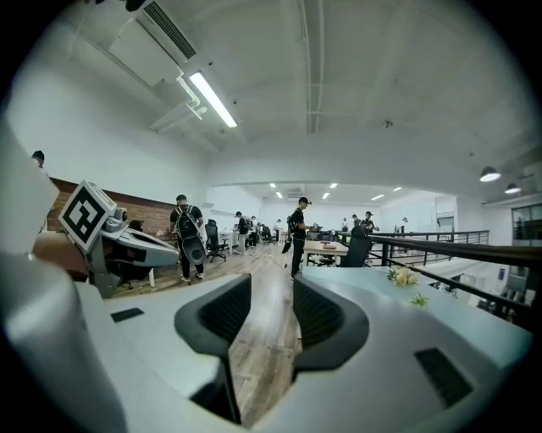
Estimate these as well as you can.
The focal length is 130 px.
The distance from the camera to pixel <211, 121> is 2.24 metres.
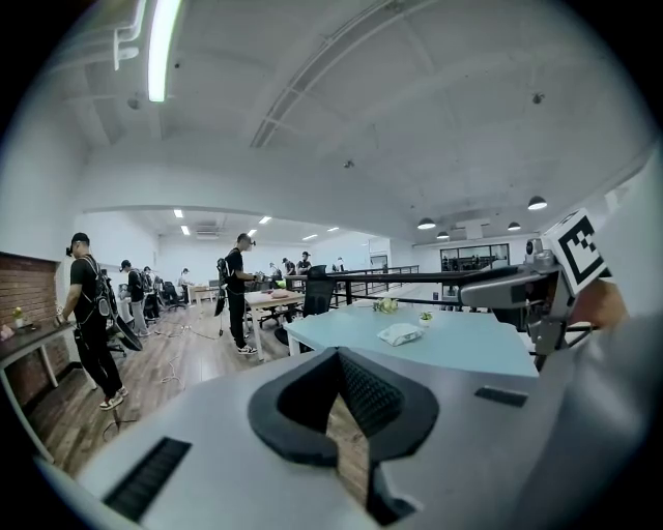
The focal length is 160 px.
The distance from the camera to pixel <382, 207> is 4.69 metres.
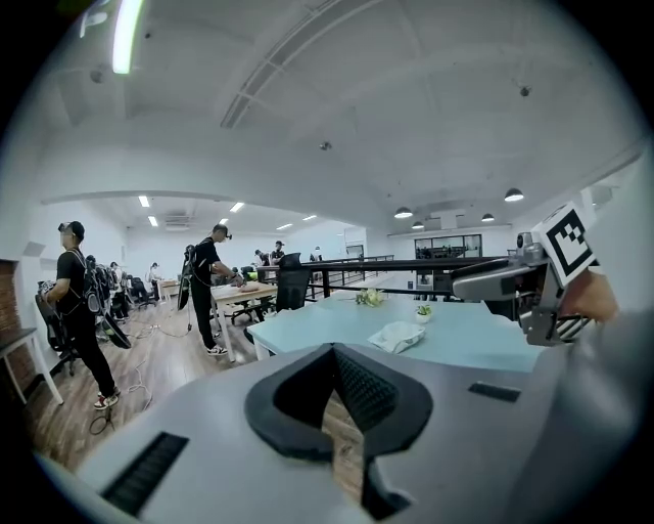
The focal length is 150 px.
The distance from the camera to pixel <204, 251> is 1.54 metres.
